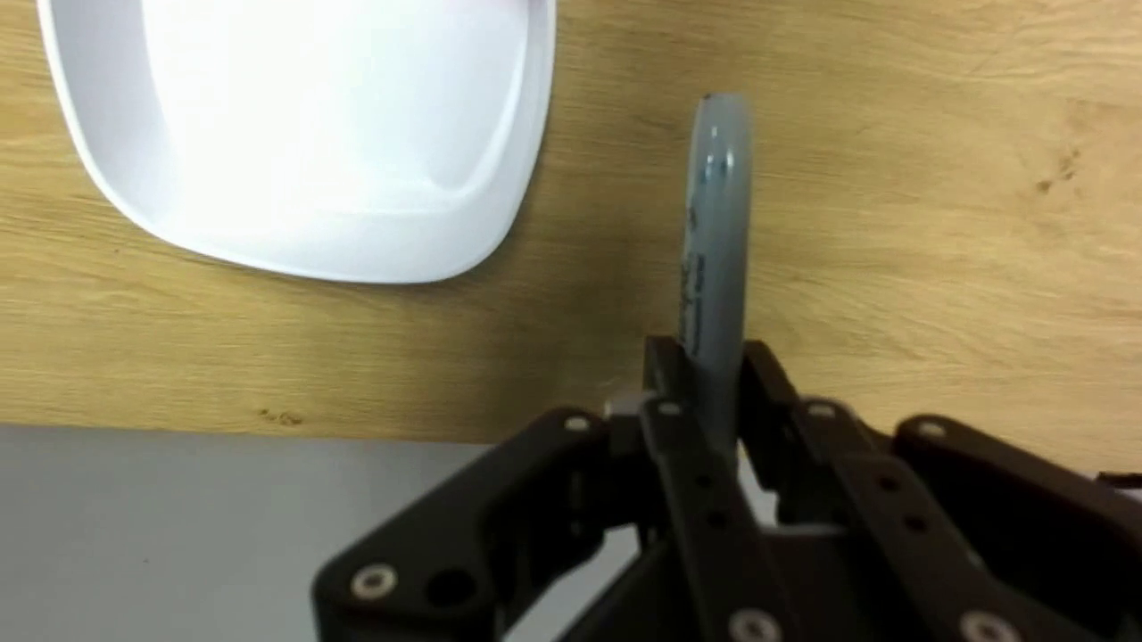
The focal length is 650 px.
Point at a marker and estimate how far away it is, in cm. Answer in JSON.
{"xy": [722, 205], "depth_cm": 14.7}
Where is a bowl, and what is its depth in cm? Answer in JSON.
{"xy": [312, 134], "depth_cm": 31.6}
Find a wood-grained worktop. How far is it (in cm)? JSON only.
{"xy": [910, 268], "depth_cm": 39.4}
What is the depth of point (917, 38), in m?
0.329
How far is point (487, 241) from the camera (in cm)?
32.4
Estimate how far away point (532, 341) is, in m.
0.391
